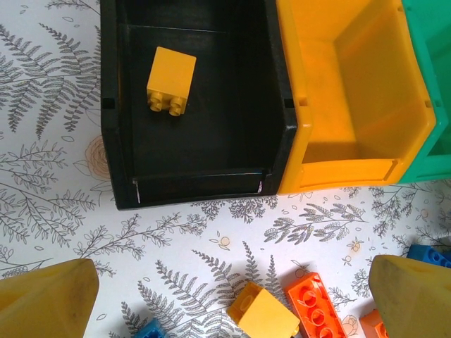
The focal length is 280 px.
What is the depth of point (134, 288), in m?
0.206
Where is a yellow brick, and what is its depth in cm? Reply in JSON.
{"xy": [173, 67], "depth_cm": 21.5}
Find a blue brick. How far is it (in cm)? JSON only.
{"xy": [425, 253], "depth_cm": 25.5}
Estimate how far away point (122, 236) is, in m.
0.212
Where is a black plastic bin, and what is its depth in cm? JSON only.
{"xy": [224, 149], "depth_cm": 24.5}
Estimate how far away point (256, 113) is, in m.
0.222
